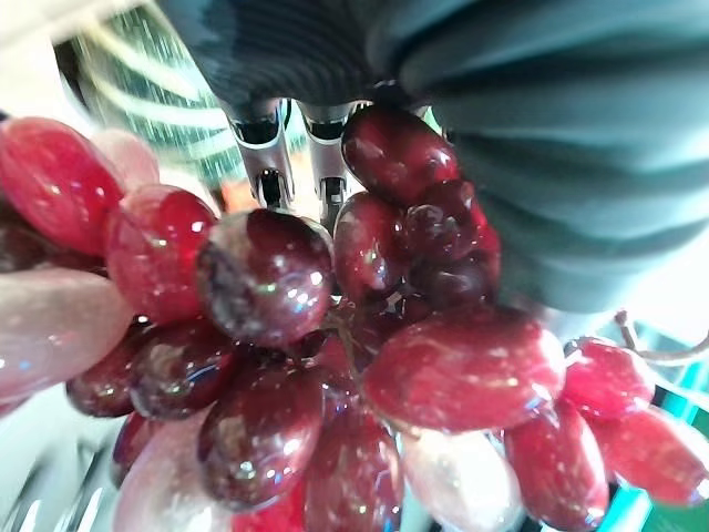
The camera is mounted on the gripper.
Let me know the depth of pixel (564,96). No need to be exact. Tell me briefly.
Answer:
Close to 42 mm.
Need depth of pixel (606,241) from the camera. No need to be exact. Tell me briefly.
Answer:
Around 52 mm.
Depth of pixel (261,335) from the viewer? No need to be exact. Tell me briefly.
Answer:
77 mm from the camera.
Which one is closer to the lens, pixel (431,409) or pixel (271,126), in this image? Tell me briefly.
Answer:
Going with pixel (431,409).
Range to pixel (176,474)? No need to be exact. Tell me briefly.
Answer:
77 mm or so.
How far is pixel (191,444) from me, looking through this camera? No need to be exact. Tell me briefly.
Answer:
78 mm or so.
